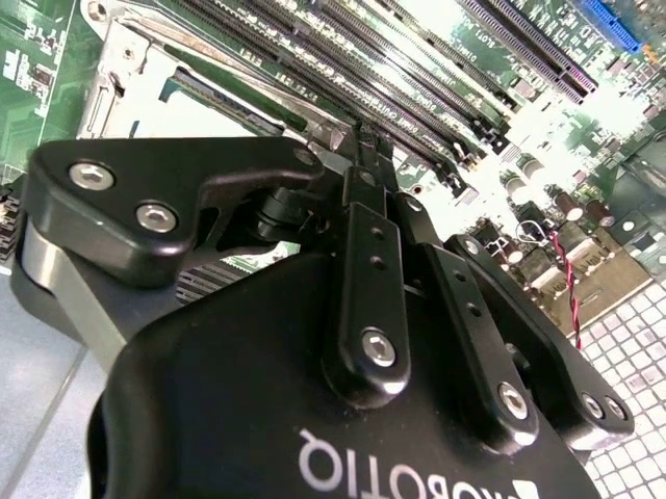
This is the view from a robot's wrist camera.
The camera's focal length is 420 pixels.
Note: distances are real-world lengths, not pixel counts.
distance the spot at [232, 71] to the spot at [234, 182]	6 centimetres
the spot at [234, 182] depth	10 centimetres
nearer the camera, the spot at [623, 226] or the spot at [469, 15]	the spot at [469, 15]
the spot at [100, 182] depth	7 centimetres
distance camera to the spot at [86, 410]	16 centimetres
